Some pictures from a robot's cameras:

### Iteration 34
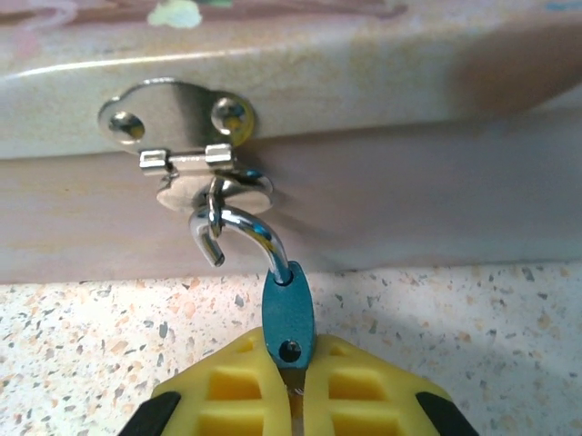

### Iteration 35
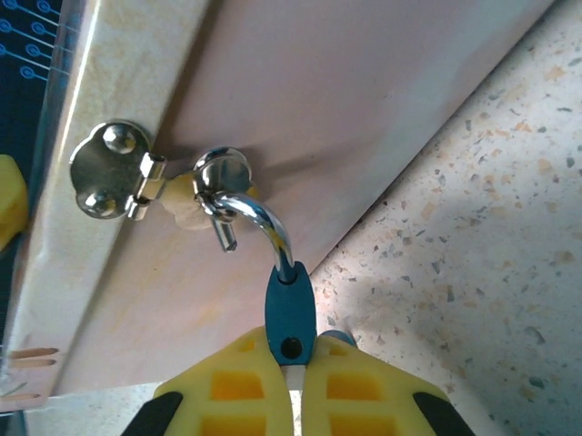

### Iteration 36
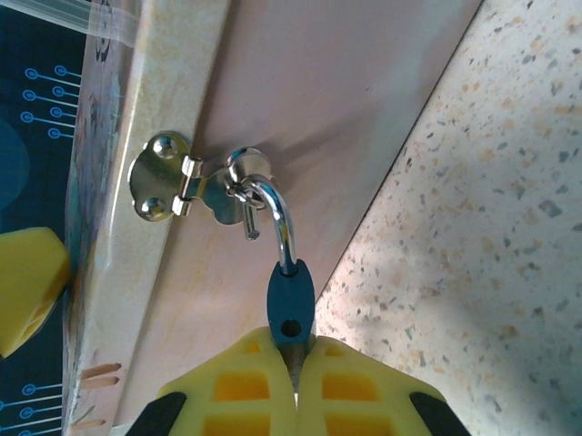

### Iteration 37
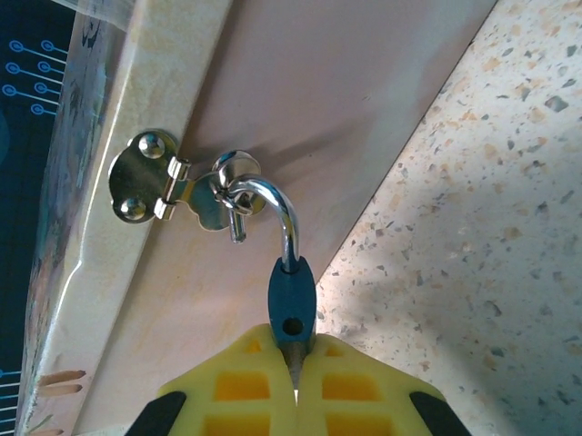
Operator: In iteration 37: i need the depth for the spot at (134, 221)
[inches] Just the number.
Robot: 3.2
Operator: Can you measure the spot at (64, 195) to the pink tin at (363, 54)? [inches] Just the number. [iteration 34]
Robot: 2.6
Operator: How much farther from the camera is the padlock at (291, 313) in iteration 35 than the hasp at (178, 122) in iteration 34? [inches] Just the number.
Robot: 1.1
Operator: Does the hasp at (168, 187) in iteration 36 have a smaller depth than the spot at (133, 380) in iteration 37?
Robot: Yes
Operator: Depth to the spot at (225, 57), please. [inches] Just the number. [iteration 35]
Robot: 2.5
